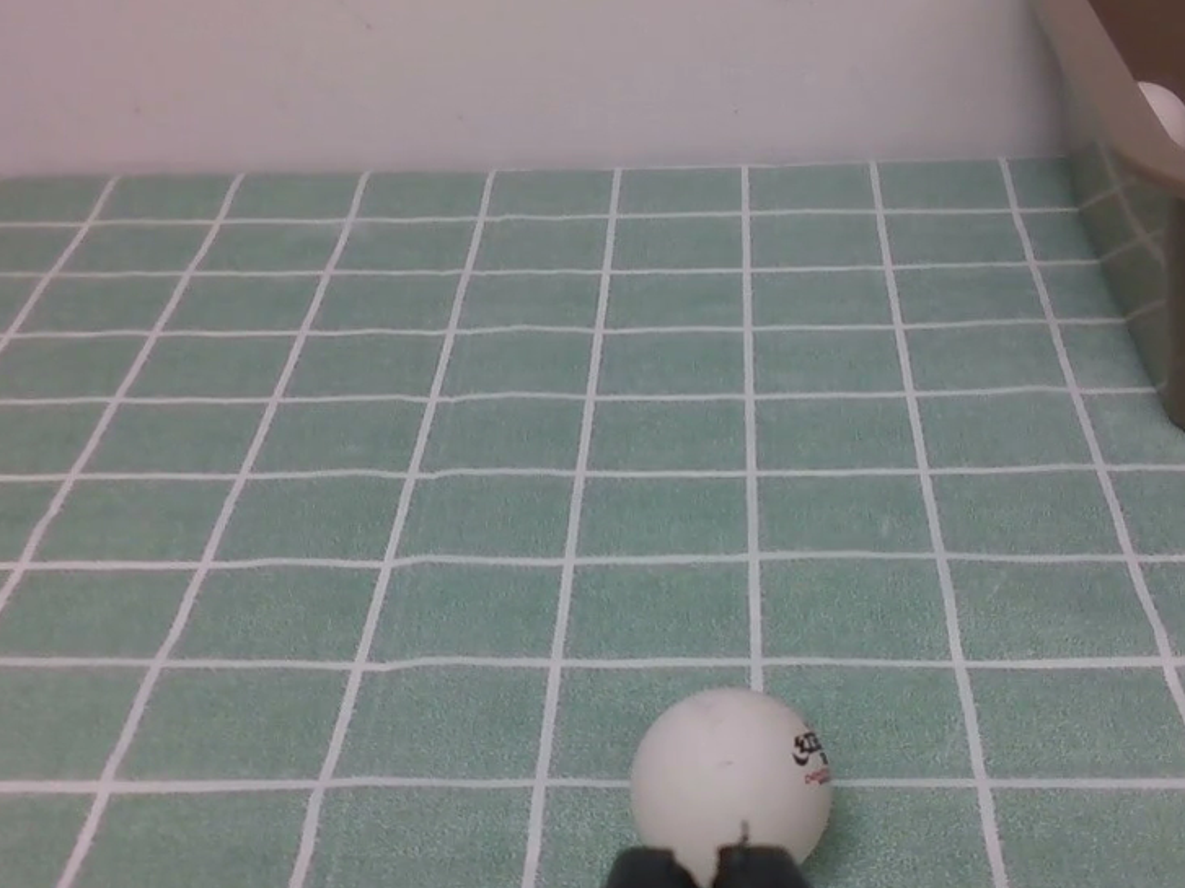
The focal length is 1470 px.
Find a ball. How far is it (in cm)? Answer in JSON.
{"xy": [732, 763], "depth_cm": 26.9}
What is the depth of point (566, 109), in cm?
52.8
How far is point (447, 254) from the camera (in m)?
0.491
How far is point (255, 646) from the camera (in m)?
0.342
